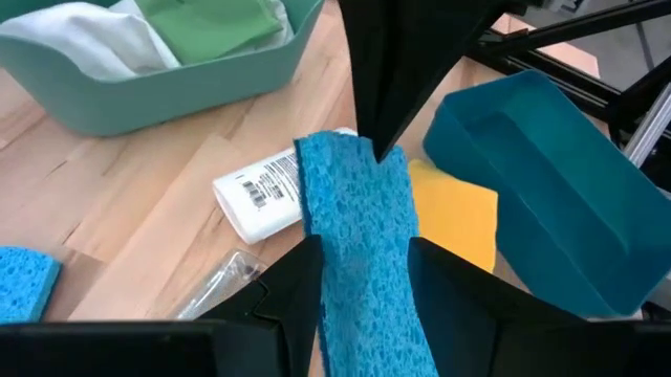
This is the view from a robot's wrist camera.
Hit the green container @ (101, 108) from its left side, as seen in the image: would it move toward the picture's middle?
yes
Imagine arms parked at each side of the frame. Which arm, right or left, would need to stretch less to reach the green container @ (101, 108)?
left
